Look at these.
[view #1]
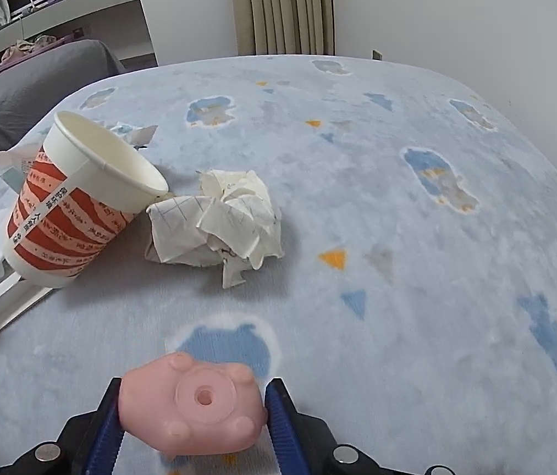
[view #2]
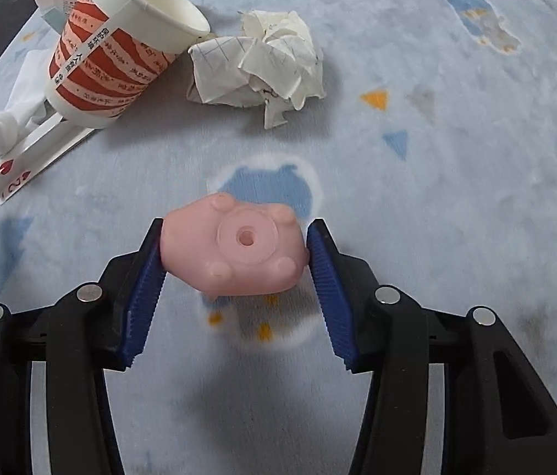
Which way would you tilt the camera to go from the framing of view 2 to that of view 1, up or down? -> up
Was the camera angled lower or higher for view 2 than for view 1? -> lower
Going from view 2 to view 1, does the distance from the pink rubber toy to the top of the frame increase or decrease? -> increase
